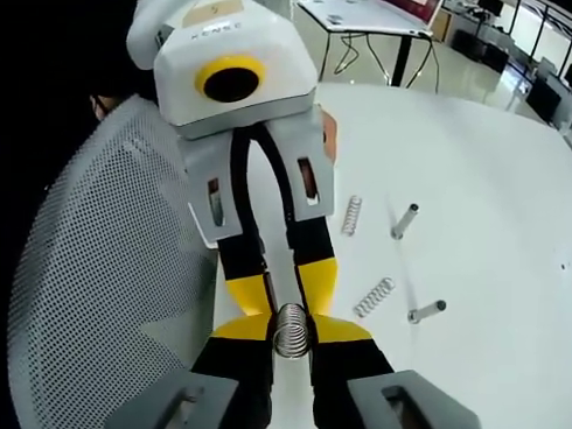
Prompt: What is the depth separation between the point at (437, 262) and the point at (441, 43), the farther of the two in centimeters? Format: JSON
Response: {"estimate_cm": 270.2}

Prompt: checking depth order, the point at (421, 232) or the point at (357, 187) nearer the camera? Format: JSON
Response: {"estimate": "point at (421, 232)"}

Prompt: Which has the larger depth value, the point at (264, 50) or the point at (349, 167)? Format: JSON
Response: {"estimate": "point at (349, 167)"}

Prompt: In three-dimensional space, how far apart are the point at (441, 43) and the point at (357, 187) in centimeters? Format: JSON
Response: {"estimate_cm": 484.9}

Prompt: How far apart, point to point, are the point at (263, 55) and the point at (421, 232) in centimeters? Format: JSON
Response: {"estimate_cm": 30.6}

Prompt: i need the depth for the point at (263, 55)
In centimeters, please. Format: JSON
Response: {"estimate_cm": 7.8}

